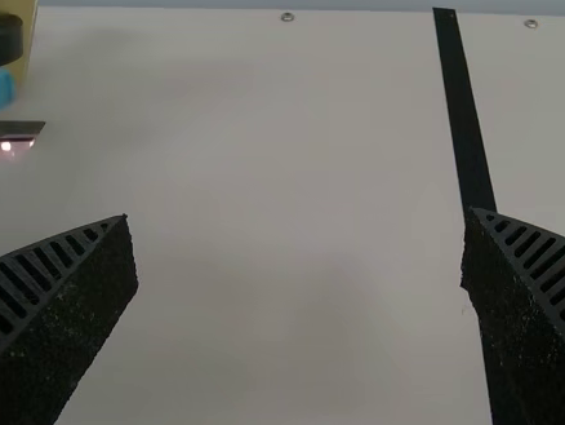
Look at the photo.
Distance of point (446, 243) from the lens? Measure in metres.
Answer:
0.338 metres
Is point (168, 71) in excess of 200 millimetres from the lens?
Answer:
yes
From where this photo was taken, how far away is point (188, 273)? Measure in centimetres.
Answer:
33.9 centimetres
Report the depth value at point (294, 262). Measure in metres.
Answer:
0.338 metres
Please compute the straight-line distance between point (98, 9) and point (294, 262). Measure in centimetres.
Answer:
41.2 centimetres
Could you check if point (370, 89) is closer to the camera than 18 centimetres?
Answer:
no
